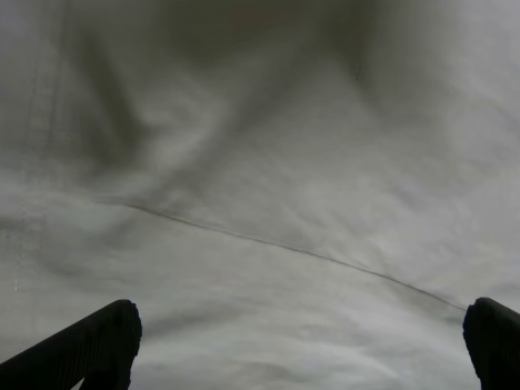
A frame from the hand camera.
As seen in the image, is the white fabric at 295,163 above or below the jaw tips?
Above
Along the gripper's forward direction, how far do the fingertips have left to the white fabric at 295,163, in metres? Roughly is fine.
~0.07 metres
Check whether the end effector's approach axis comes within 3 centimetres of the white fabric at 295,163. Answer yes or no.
Yes
